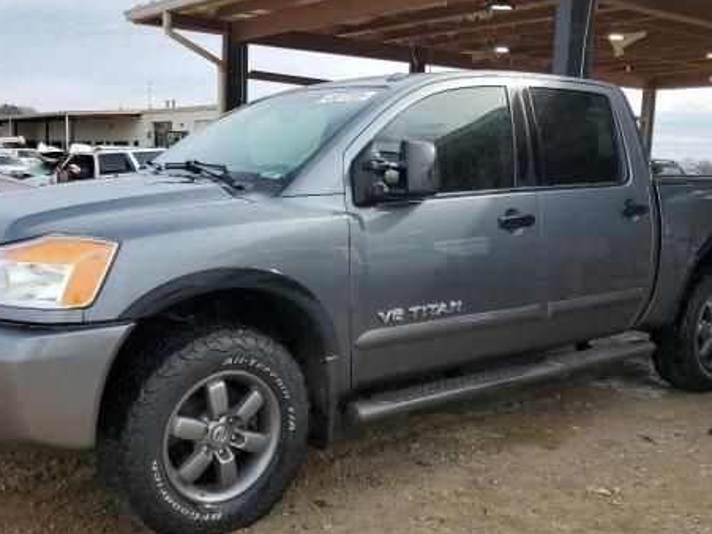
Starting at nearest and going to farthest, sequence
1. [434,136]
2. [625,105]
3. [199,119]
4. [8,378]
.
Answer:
[8,378], [434,136], [625,105], [199,119]

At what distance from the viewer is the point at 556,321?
165 inches

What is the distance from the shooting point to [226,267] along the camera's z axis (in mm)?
3020

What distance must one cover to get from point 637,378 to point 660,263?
3.99 ft

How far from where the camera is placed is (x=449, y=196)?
3.72 m

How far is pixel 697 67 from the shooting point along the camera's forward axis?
18.6m

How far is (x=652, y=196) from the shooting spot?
470 cm

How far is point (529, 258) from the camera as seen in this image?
400 cm

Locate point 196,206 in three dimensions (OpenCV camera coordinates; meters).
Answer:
(-0.61, -0.23, 3.12)

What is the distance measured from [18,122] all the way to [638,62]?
215 feet

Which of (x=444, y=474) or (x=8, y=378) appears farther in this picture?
(x=444, y=474)

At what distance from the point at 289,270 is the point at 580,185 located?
1902mm

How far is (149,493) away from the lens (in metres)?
2.86

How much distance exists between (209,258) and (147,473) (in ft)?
2.60

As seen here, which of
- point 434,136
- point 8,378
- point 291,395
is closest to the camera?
point 8,378

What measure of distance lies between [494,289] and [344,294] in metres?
0.87

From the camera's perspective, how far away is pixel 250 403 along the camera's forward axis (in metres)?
3.12

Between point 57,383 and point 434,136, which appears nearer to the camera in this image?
point 57,383

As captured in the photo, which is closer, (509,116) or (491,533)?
(491,533)

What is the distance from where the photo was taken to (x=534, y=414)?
15.6 ft

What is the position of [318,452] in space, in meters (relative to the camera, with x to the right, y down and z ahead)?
(-0.19, 0.93, 4.06)

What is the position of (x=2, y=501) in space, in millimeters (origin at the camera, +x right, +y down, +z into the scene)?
(-1514, 1004, 3470)

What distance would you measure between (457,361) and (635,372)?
2496 millimetres
